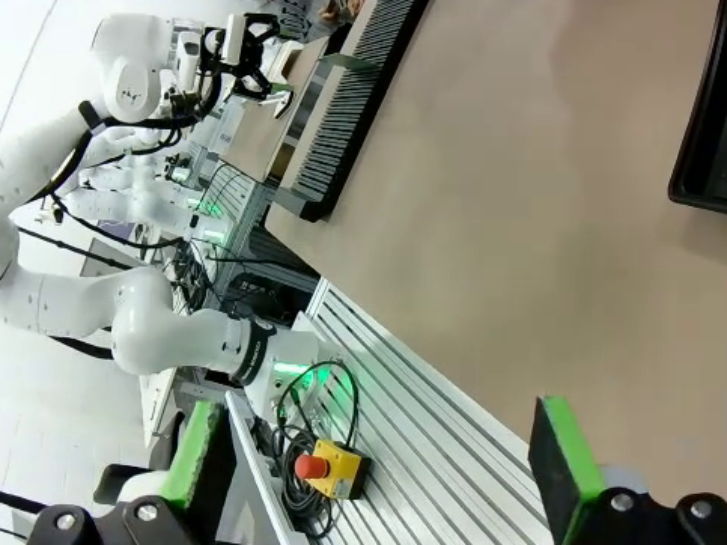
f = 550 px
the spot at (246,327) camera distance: 1.012 m
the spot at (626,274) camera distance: 0.372 m
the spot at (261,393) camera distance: 1.017 m
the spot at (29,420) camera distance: 3.447 m
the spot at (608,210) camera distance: 0.404 m
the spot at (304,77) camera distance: 1.925 m
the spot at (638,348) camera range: 0.343 m
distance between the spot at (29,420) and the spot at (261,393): 3.477 m
